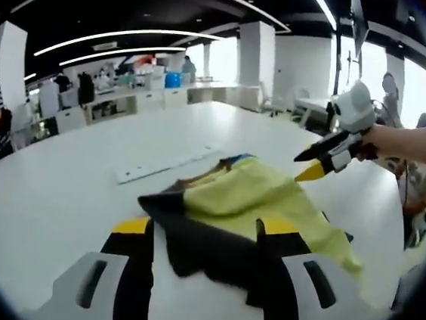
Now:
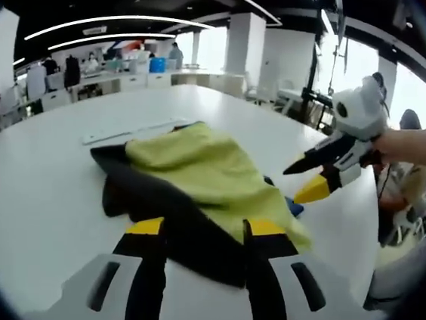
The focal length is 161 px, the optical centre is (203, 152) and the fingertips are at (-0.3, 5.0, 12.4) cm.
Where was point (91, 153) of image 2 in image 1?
[140, 202]
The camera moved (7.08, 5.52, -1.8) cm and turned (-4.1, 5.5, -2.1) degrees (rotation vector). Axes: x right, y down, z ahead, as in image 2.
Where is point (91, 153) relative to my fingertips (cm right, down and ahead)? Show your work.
In image 1: (140, 202)
Lens distortion: too large to triangulate
Estimated depth ≈ 22.5 cm
Right of the camera ≈ -19.1 cm
Down from the camera ≈ 0.1 cm
Offset = (right, down, depth) − fingertips = (-19.1, 0.1, 22.5) − (-0.3, 5.0, 12.4) = (-18.8, -4.9, 10.1) cm
Would closing now pinch that exact spot? no
